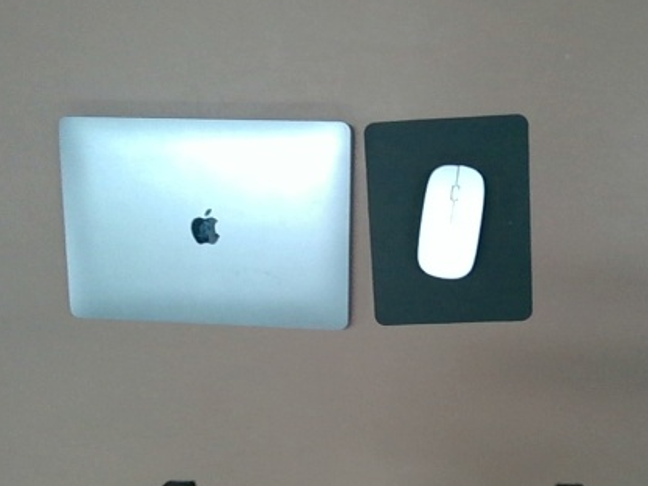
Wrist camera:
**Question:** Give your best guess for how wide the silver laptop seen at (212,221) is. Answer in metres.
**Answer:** 0.208

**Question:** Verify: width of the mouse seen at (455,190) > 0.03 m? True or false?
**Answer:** True

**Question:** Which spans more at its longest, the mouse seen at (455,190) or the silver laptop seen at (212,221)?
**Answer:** silver laptop

